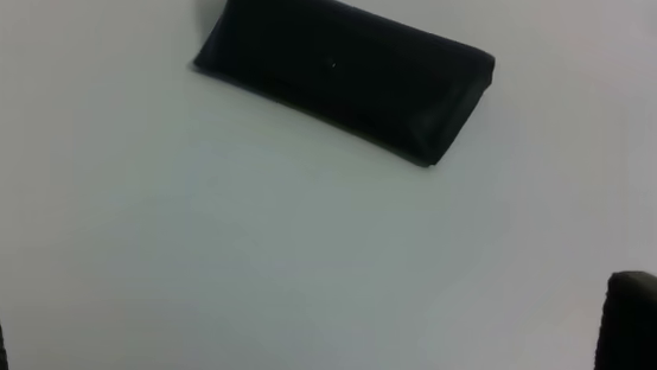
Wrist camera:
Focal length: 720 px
How far should the jaws open to grab the case? Report lengths in metres. Digits only. 0.064
How long is it, the case? Report lengths in metres. Digits only. 0.149
